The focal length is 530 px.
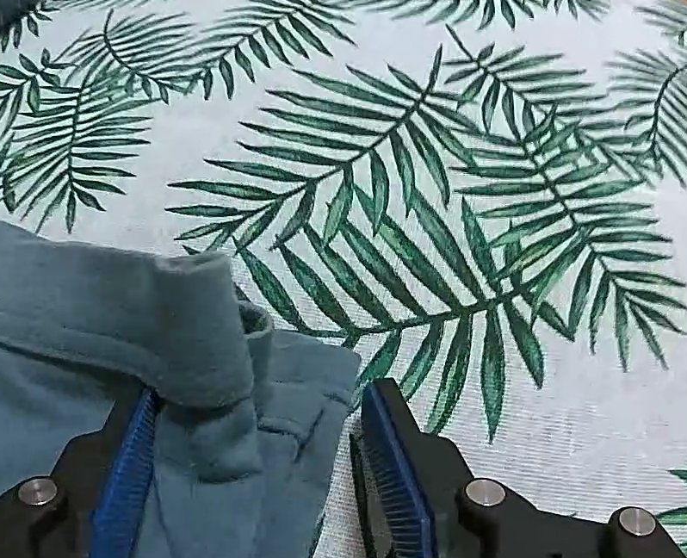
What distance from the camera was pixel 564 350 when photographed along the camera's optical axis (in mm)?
143

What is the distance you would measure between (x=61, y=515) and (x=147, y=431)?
35mm

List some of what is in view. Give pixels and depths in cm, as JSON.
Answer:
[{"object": "pants", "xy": [25, 384], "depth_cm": 12.2}]

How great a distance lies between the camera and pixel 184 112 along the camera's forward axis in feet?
0.687

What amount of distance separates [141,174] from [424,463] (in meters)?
0.149

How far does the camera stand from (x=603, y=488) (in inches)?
4.70

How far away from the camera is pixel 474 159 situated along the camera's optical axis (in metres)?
0.188

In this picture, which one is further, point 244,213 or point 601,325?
point 244,213

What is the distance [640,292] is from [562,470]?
0.212 ft

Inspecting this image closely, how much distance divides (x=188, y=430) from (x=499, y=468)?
7.5cm

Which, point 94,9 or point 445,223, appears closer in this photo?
point 445,223

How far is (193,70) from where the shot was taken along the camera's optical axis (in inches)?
8.97

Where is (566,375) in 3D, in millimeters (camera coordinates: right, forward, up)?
(62, 138, -26)

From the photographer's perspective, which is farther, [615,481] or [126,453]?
[615,481]

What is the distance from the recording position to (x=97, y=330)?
119 mm

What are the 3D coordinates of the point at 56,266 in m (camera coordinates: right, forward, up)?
(-0.075, 0.129, 0.003)

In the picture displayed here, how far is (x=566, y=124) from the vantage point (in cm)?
20.1

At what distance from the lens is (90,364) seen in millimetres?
119
